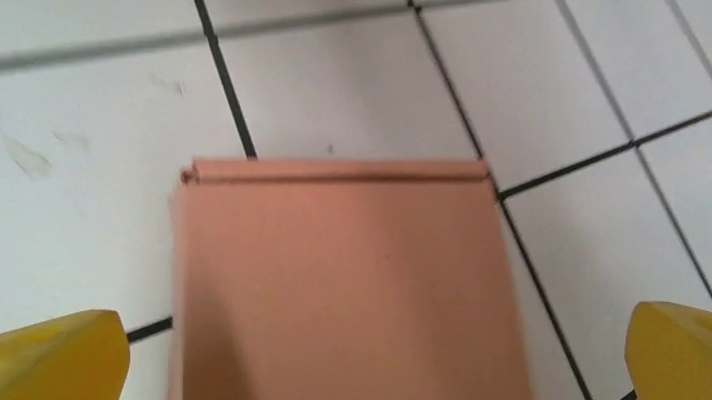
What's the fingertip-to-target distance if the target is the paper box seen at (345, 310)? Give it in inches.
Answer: 2.1 inches
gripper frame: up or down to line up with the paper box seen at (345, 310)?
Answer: down
